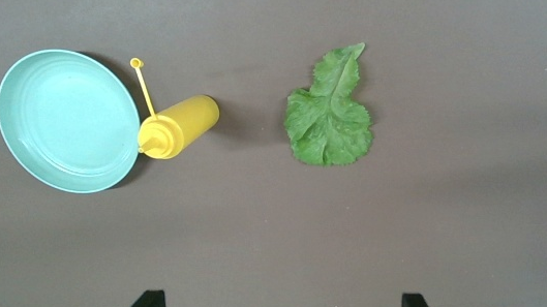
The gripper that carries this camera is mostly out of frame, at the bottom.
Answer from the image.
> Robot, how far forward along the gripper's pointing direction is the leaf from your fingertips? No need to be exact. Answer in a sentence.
Moving straight along its axis, the tool tip reaches the level of the leaf after 376 mm.
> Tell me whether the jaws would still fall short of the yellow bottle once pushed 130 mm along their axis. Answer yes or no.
yes
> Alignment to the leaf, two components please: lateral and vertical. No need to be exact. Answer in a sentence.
Lining up the fingers on the leaf means moving them 31 mm right and 61 mm up.
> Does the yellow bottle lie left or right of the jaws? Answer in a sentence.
Measured against the claw, the yellow bottle lies left.
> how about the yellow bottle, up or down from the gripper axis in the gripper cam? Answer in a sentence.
The gripper, to aim squarely at the yellow bottle, must move in the image up.
